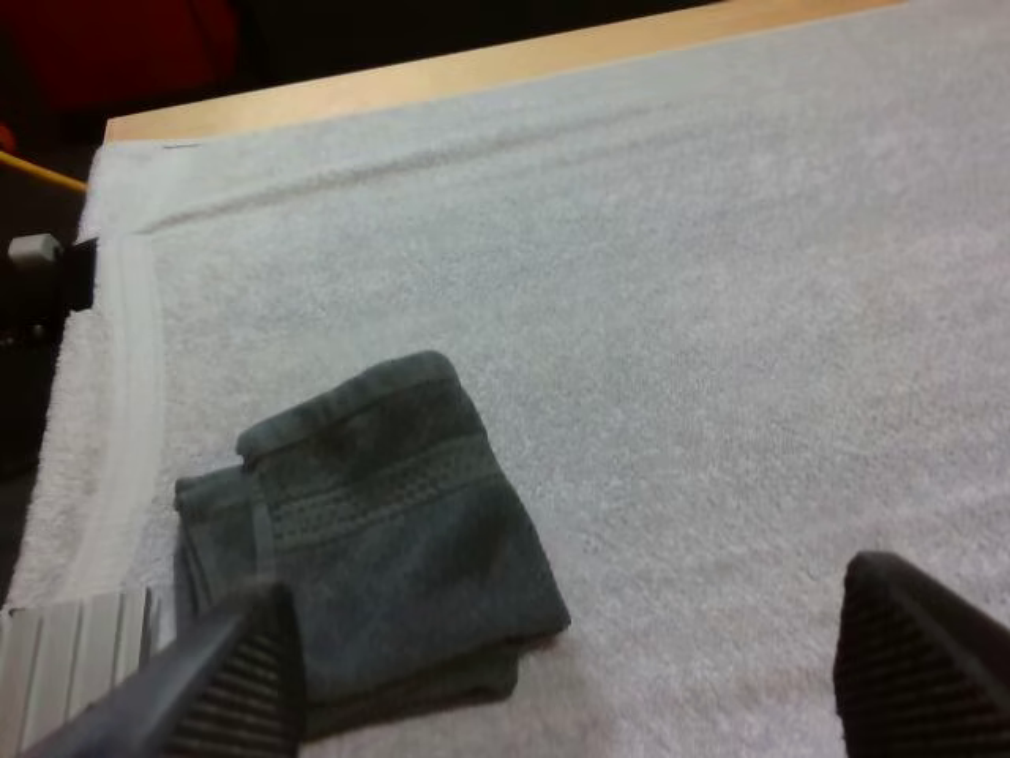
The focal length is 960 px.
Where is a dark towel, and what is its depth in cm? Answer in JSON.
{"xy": [370, 498], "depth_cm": 44.3}
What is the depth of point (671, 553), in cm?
45.8
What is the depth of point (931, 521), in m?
0.453
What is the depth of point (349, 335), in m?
0.575
